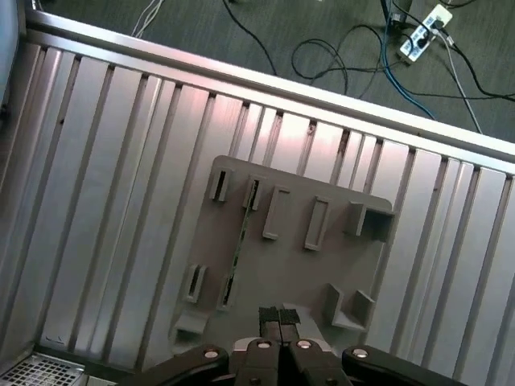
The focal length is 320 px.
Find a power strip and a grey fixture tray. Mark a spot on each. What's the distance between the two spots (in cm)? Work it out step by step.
Power strip: pixel (440, 14), depth ≈ 116.6 cm
Grey fixture tray: pixel (314, 236), depth ≈ 34.6 cm
Offset across the image ≈ 95.2 cm
Depth offset = 116.6 - 34.6 = 82.0 cm
Straight-line distance = sqrt(offset across the image^2 + depth offset^2) = sqrt(95.2^2 + 82.0^2) = 125.6 cm
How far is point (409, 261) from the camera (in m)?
0.36
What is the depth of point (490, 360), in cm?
36.5
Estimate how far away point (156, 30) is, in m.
1.18
